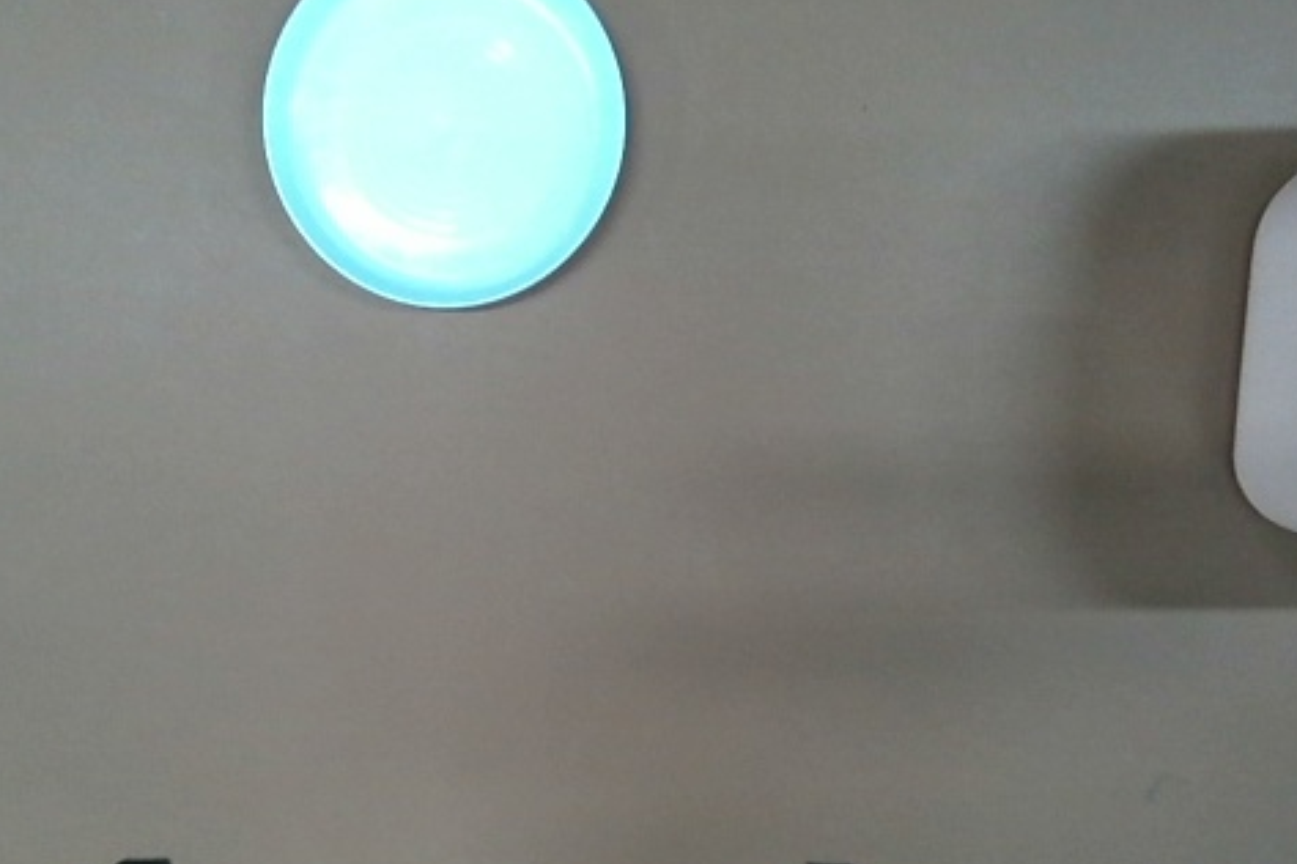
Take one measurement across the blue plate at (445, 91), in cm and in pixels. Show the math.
True size ~ 18.5 cm
Opposite edges: (264, 119), (623, 119)
Size in pixels = 623 - 264 = 359 px
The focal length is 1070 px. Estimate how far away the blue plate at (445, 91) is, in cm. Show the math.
Depth = focal length * true size / size in pixels = 1070 * 18.5 / 359 = 55.1 cm
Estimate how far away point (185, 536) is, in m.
0.598
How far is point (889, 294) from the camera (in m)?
0.569
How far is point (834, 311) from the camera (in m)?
0.571
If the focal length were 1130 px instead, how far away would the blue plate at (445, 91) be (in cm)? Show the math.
Depth = focal length * true size / size in pixels = 1130 * 18.5 / 359 = 58.2 cm
